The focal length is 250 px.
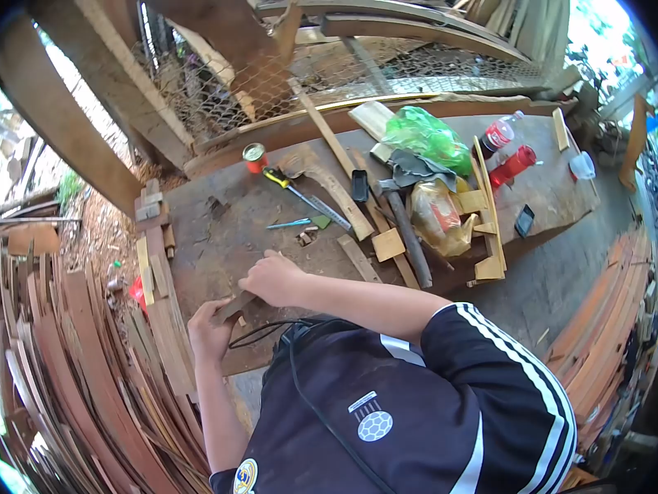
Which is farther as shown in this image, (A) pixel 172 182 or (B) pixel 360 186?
(A) pixel 172 182

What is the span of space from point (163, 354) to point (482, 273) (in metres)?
1.043

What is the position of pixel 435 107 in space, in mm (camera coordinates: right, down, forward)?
(519, -670, 1004)

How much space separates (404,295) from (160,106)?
989 millimetres

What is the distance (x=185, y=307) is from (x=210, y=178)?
461 millimetres

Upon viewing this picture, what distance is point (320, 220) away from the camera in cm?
79.9

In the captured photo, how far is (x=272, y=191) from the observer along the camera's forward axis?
0.816 meters

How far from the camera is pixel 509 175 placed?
779 millimetres

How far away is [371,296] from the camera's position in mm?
379

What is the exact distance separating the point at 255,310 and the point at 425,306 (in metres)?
0.560

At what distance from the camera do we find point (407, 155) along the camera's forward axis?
0.792 metres

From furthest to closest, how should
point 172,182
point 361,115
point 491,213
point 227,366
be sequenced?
1. point 172,182
2. point 361,115
3. point 491,213
4. point 227,366

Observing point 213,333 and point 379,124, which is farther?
point 379,124

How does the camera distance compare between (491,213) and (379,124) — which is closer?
(491,213)

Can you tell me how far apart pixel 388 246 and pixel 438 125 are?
53.1cm

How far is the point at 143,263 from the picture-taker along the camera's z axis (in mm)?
683

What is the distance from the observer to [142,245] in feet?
2.272

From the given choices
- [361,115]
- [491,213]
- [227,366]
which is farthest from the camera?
[361,115]

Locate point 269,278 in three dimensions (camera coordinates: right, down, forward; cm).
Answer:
(-10.0, 5.2, 41.4)

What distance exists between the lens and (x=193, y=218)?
0.773 m

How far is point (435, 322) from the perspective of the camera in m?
0.317

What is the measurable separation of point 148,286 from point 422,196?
92.2cm

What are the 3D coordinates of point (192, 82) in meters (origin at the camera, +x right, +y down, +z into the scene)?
(-0.746, -0.928, 1.039)
